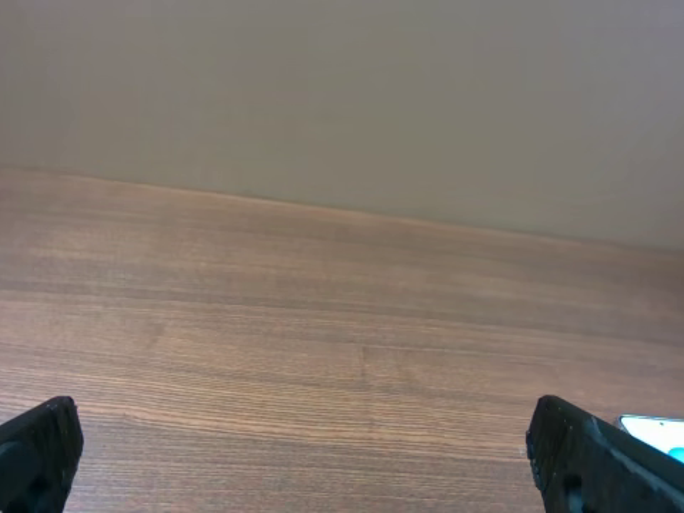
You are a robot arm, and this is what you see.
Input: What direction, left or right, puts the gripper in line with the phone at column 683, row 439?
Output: Right.
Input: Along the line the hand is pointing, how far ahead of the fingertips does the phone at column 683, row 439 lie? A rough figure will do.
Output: 17 centimeters.
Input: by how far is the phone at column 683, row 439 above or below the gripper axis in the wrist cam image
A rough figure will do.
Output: Down by 20 centimeters.
